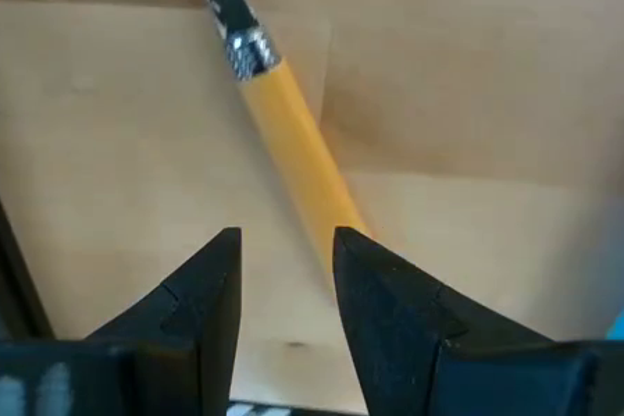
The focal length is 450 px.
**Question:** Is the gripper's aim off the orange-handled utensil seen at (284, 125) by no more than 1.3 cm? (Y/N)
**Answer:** N.

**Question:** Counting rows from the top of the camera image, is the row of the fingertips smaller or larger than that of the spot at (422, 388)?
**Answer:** Smaller.

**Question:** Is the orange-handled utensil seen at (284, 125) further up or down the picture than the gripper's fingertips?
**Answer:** Up.

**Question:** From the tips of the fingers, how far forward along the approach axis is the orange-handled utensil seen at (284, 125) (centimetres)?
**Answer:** 2.0

